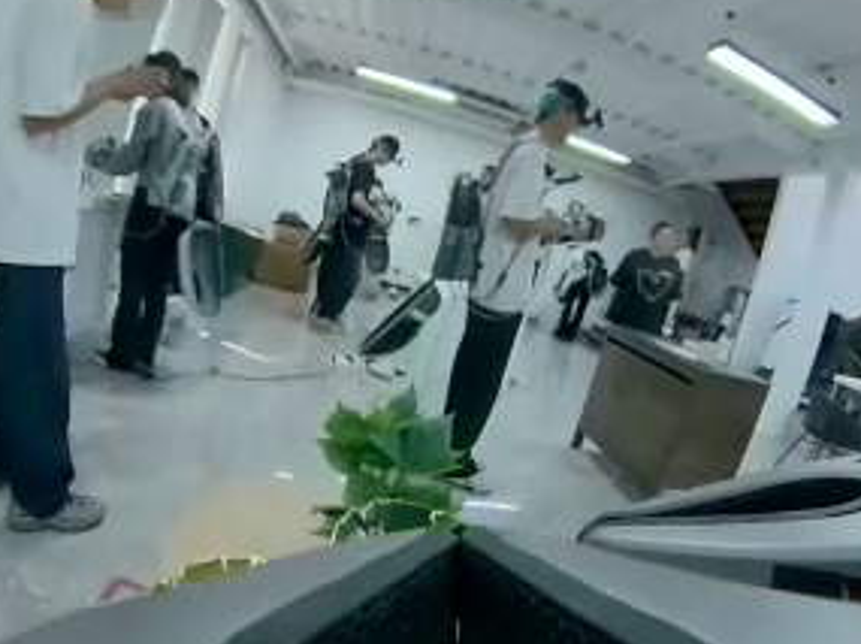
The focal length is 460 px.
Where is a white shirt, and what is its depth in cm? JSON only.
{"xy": [512, 264], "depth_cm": 164.2}
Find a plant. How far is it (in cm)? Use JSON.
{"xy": [391, 458], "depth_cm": 56.6}
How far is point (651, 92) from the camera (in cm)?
401.7
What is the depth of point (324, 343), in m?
3.246
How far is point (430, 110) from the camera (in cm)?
504.5
